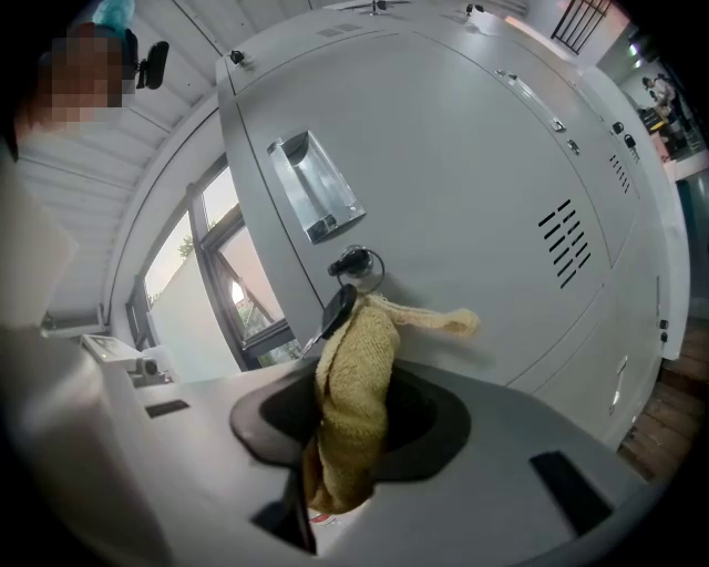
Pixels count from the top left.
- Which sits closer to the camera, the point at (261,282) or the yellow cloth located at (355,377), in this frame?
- the yellow cloth located at (355,377)
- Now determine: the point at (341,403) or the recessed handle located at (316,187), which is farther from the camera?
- the recessed handle located at (316,187)
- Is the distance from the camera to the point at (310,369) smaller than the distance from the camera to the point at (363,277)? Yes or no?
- yes
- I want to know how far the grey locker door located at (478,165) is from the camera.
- approximately 3.7 in
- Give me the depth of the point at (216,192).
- approximately 43.9 in
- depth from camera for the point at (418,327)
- approximately 4.0 in
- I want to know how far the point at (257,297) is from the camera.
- approximately 44.4 in
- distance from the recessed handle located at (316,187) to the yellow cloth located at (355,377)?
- approximately 4.8 in
